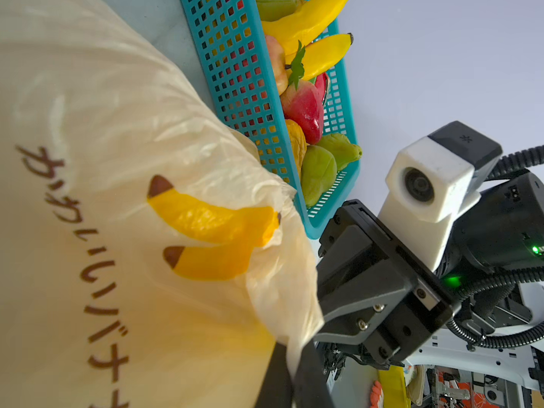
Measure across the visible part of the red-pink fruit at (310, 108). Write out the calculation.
Actual span ≈ 4.0 cm
Edge pixels: (293, 120), (321, 102)
Span in pixels = √((321 − 293)² + (120 − 102)²) = 33 px
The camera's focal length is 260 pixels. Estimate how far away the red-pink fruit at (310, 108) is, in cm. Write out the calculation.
Depth = focal length × actual span ÷ span in pixels = 260 × 4.0 ÷ 33 = 31.5 cm
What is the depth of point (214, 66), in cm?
28.1
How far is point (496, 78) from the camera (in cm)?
55.7
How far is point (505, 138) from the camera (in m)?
0.58
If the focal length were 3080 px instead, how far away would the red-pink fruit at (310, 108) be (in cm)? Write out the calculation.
Depth = focal length × actual span ÷ span in pixels = 3080 × 4.0 ÷ 33 = 373.3 cm
